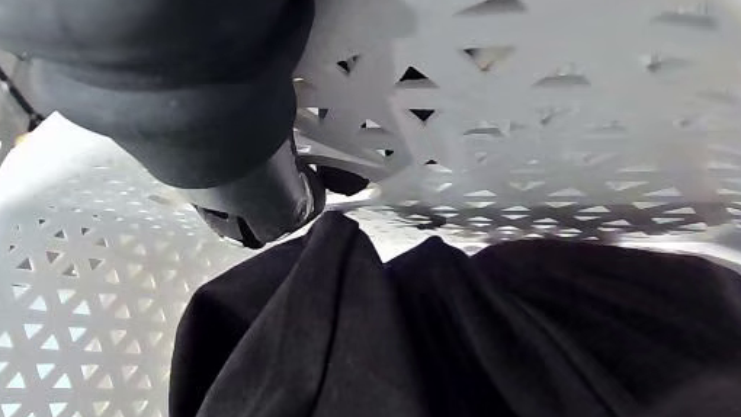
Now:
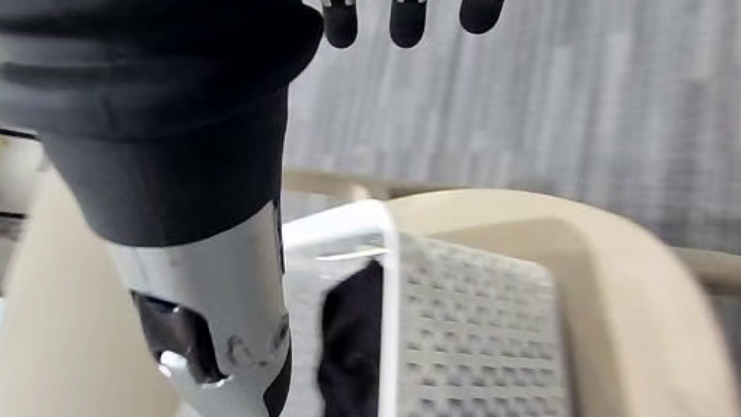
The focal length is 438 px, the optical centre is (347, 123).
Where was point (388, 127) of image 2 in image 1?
hidden
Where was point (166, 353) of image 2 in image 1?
on the gripper
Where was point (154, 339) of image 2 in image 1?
on the gripper
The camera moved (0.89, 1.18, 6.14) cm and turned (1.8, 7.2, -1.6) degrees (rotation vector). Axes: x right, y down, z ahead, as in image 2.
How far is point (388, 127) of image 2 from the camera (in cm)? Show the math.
In image 1: hidden, so can't triangulate
Estimated depth ≈ 107.7 cm
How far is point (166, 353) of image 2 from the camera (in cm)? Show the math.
In image 1: it moves with the camera, so can't triangulate
Estimated depth ≈ 7.5 cm
